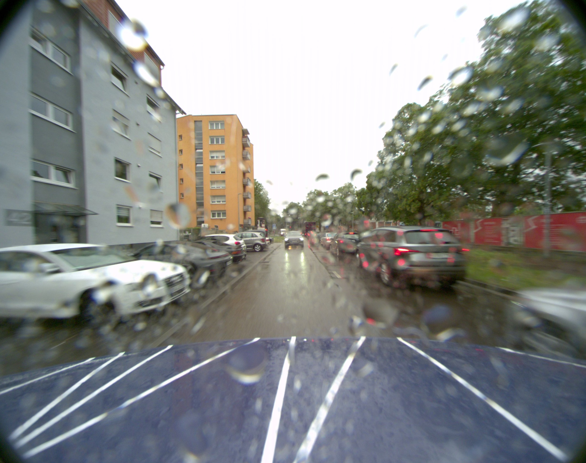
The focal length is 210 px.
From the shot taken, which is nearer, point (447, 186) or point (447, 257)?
point (447, 257)

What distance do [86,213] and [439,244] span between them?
14795 mm

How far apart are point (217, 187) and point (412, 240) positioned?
38.7 meters

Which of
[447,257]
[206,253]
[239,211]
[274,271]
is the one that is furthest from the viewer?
[239,211]

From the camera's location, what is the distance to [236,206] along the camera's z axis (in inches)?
1500

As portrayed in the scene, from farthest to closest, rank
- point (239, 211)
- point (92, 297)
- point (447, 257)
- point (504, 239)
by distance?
point (239, 211), point (504, 239), point (447, 257), point (92, 297)

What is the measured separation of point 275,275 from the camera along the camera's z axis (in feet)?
26.3

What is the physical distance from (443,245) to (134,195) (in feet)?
53.8

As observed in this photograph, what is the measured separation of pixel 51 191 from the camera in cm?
904

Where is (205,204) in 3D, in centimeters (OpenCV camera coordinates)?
(-1650, -537, 3814)

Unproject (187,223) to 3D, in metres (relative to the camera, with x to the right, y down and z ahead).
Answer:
(-19.93, -1.91, 38.67)

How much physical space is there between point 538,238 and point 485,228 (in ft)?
8.35

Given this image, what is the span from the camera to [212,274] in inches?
239

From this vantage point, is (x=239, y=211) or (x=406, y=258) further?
(x=239, y=211)

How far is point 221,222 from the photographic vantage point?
3819 cm

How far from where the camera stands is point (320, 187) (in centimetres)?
7091

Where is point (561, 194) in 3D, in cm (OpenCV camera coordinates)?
(1588, -231, 1221)

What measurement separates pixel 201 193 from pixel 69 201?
32161 millimetres

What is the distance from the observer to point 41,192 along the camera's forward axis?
342 inches

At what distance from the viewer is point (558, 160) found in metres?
13.9

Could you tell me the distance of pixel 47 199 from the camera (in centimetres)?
892

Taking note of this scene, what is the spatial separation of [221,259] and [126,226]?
10125mm

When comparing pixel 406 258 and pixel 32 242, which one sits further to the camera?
pixel 32 242
